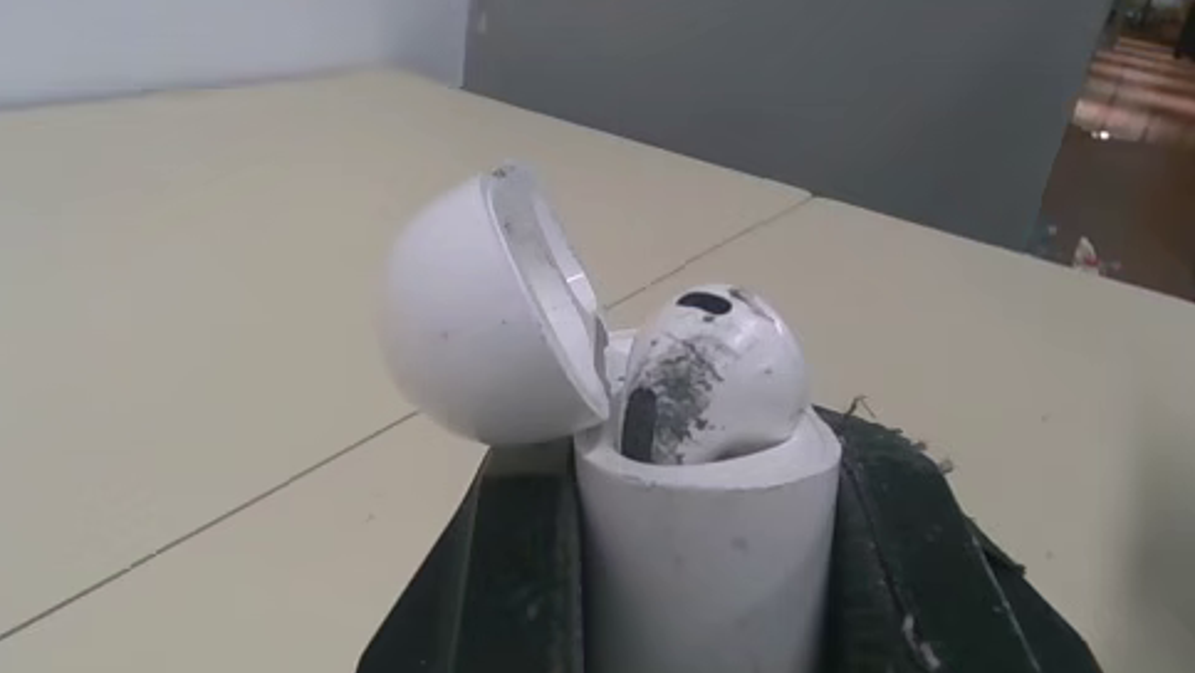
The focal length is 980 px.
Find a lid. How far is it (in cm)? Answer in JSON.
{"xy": [493, 337], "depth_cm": 7.0}
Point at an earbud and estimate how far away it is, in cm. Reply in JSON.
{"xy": [718, 382], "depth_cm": 7.2}
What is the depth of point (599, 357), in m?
0.075
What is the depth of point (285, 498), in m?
0.287
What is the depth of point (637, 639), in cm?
7.2
